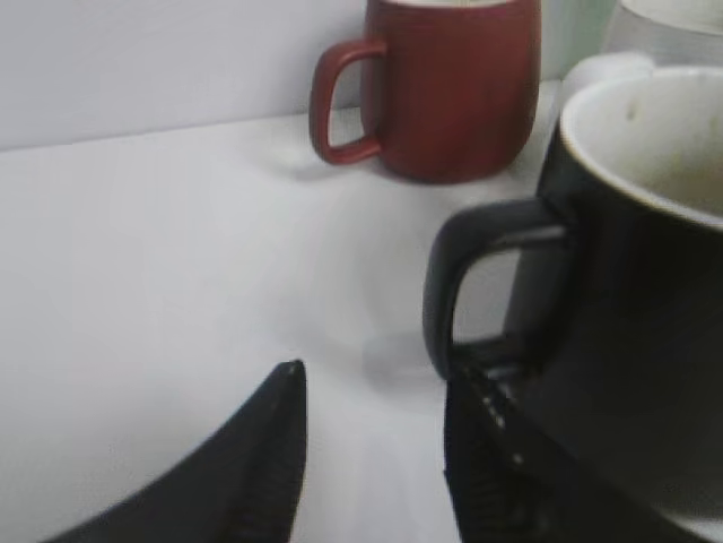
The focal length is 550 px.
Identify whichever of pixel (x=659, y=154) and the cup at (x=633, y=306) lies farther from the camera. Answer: pixel (x=659, y=154)
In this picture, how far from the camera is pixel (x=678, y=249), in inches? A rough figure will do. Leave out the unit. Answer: 4
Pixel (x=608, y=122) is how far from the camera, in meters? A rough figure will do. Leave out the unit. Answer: 0.15
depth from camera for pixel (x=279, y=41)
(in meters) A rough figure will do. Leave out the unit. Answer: 0.32
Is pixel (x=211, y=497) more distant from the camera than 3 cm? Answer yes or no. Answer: Yes
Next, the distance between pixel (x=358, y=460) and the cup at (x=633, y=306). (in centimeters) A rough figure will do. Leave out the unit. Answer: 8
